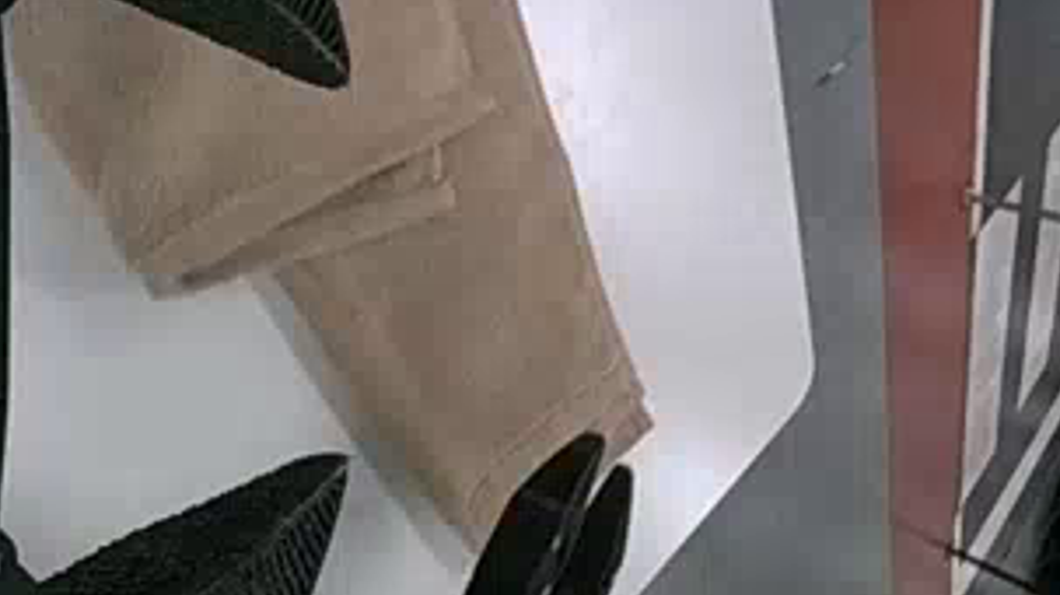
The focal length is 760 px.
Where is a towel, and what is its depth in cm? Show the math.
Position in the image: (383, 190)
Edges: (182, 293), (549, 120)
Span in the image = √((549 - 182)² + (293 - 120)²) = 406 px
True span ≈ 19.5 cm
Distance = focal length · true span / span in the image = 760 · 19.5 / 406 = 36.5 cm
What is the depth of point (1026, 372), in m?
5.348
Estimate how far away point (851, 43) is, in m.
2.289
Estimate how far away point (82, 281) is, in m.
0.290
